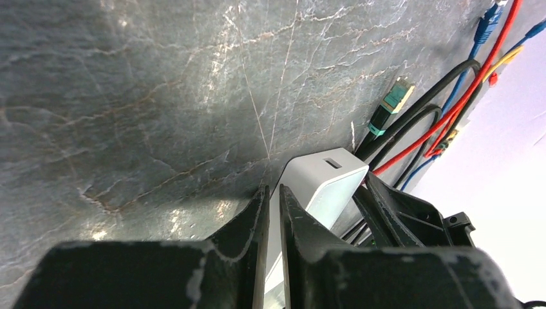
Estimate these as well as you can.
[INFO] estimated depth of the point at 344,48: 12.5 centimeters
[INFO] estimated depth of the point at 241,244: 7.2 centimeters
[INFO] estimated depth of the point at 429,179: 88.1 centimeters
[INFO] estimated depth of the point at 452,217: 23.8 centimeters
[INFO] estimated depth of the point at 523,134: 71.9 centimeters
[INFO] estimated depth of the point at 472,170: 80.1 centimeters
